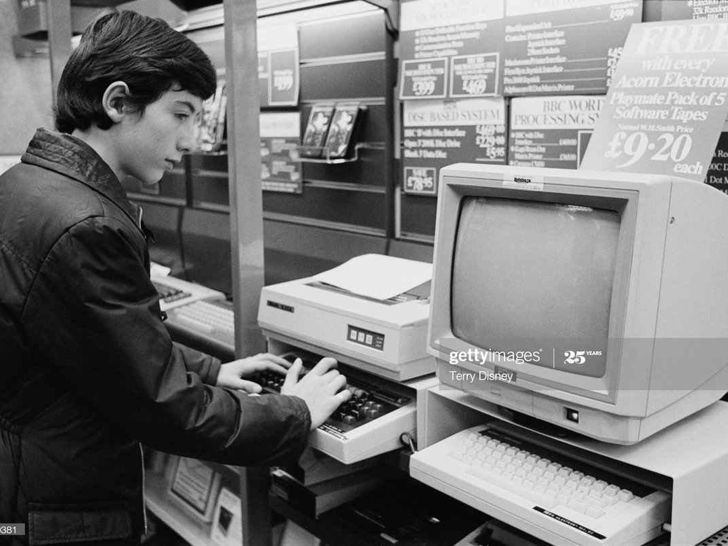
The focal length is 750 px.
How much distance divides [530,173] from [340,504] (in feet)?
3.36

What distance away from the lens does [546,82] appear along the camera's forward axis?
2062 millimetres

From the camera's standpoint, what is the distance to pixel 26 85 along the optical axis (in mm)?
3568

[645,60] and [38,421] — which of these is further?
[645,60]

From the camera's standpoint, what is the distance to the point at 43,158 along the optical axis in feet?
4.53

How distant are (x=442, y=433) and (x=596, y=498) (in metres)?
0.44

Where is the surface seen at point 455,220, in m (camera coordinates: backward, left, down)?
(-1.51, -0.18, -0.11)

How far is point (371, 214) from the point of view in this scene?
8.62ft

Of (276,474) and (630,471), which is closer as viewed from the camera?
(630,471)

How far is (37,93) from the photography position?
3619mm

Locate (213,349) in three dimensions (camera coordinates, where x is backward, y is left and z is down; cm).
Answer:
(-235, 47, 24)

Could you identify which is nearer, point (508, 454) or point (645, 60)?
point (508, 454)

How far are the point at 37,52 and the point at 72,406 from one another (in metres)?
2.72

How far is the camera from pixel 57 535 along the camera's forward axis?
139 centimetres

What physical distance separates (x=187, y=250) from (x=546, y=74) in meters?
2.06

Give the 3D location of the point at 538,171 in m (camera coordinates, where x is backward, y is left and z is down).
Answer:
(-1.37, -0.32, -0.18)

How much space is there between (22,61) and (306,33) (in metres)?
1.58

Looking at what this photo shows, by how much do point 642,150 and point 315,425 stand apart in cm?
94

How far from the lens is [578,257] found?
132 cm

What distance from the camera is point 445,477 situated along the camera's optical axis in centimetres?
142

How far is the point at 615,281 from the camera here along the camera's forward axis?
124cm
